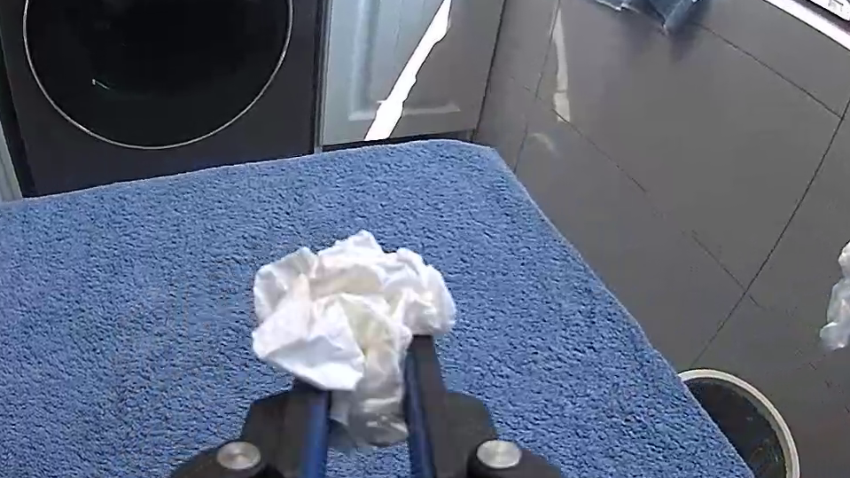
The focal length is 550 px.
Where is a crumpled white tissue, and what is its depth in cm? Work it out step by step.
Location: (351, 312)
Endpoints: (252, 289), (405, 356)
Apparent size = sqrt((405 - 252)^2 + (356 - 289)^2) = 167 px
True size: about 3.8 cm
Depth = focal length * true size / apparent size = 550 * 3.8 / 167 = 12.5 cm
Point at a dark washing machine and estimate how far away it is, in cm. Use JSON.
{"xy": [156, 2], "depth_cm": 82.6}
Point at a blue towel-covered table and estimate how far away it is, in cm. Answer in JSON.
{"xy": [67, 321], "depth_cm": 33.3}
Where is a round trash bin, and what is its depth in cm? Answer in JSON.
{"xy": [745, 432], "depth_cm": 57.0}
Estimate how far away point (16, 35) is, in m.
0.768
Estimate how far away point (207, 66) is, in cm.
93.2
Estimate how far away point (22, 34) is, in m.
0.770
